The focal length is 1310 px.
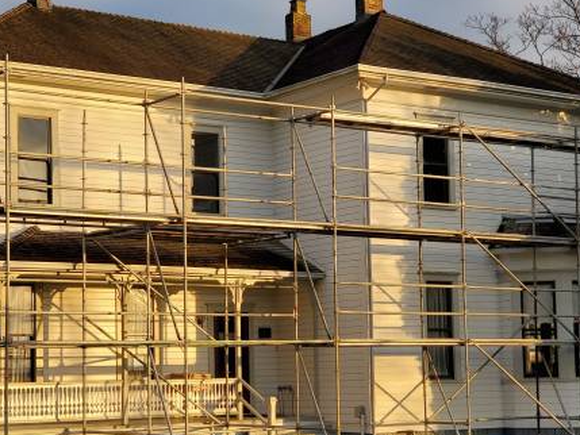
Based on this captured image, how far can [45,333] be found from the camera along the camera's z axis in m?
24.6

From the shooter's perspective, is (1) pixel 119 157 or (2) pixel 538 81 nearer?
(1) pixel 119 157

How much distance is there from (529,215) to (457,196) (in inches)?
65.7

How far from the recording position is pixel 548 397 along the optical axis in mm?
27543

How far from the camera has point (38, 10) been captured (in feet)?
93.9

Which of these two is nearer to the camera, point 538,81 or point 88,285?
point 88,285

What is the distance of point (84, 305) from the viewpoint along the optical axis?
2378cm

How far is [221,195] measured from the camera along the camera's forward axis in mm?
27880

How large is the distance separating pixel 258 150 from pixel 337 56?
2.65 m

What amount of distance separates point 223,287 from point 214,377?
1.85m

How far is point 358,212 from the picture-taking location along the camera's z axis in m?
26.8

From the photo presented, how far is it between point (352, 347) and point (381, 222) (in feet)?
8.64

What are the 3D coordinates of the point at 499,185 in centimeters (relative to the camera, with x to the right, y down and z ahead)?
(445, -67, 2817)

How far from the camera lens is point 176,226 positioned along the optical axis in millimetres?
21550

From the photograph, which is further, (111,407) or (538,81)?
(538,81)

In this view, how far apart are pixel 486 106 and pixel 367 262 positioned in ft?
16.1

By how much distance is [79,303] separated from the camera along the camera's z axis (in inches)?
998

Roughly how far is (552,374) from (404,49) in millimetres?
7671

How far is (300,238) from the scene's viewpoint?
27.8 meters

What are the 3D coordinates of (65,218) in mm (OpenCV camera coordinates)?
(-3513, 10, 20465)

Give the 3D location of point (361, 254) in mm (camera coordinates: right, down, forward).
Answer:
(1434, 746, 26421)
